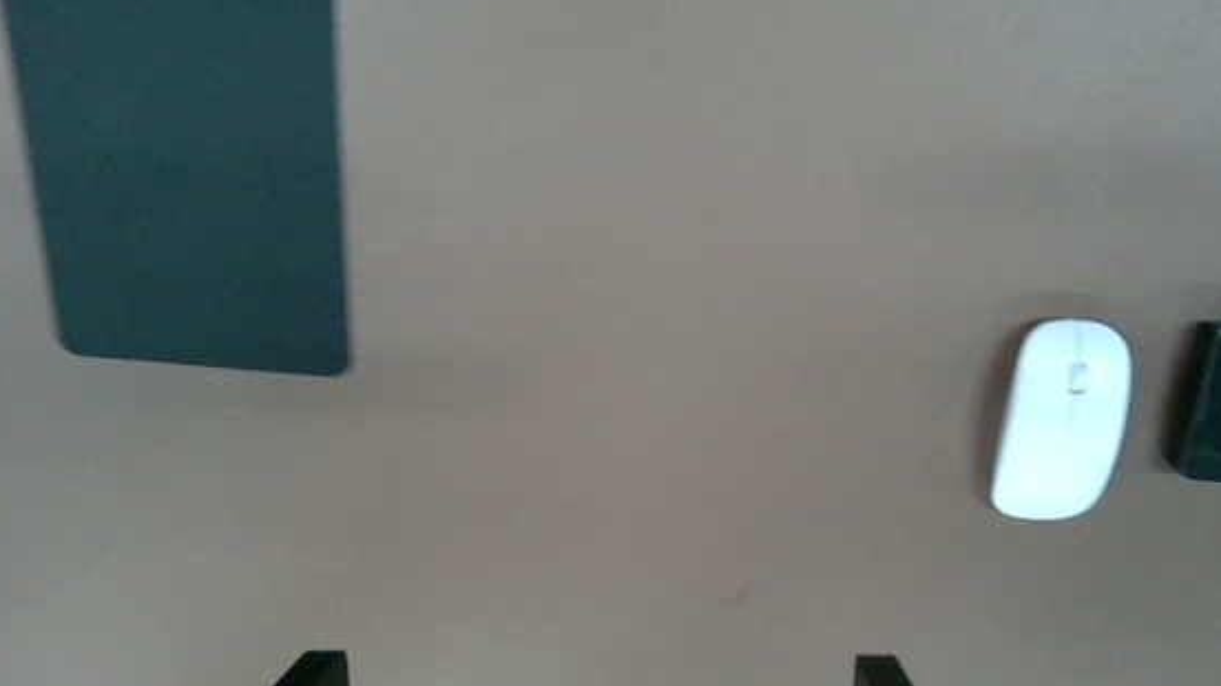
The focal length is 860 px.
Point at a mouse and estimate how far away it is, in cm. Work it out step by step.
Pixel: (1069, 399)
Edge pixels: (1043, 519), (1086, 319)
Size in pixels = sqrt((1086 - 1043)**2 + (519 - 319)**2) = 205 px
Actual size ~ 11.1 cm
Distance = focal length * actual size / size in pixels = 860 * 11.1 / 205 = 46.6 cm
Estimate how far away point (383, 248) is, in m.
0.441
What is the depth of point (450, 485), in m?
0.486
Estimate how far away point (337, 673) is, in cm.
14.5
